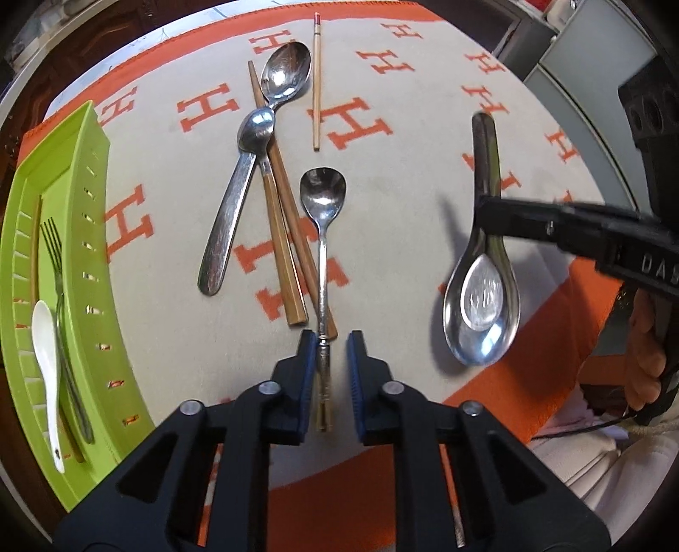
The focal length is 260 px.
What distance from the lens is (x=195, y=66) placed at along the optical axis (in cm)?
17.0

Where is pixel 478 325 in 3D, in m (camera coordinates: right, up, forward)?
(0.072, -0.028, 0.114)

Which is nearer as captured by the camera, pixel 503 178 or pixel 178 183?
pixel 178 183

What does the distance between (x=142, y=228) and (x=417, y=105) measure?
8.80 inches

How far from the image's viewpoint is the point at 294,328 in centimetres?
12.8

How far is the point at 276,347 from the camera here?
12.5 cm

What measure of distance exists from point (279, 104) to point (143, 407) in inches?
8.53

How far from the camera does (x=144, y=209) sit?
133mm

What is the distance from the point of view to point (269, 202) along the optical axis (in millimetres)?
141

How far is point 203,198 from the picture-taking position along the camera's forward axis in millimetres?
139

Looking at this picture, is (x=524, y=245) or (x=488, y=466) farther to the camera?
(x=524, y=245)

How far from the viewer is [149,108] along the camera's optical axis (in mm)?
153

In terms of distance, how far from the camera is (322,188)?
0.471 feet

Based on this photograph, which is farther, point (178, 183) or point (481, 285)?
point (178, 183)

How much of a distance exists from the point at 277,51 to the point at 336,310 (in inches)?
8.03

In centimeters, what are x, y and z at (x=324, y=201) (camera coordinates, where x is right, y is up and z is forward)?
(-0.5, 3.7, 14.2)

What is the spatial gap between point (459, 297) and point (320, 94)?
0.565ft
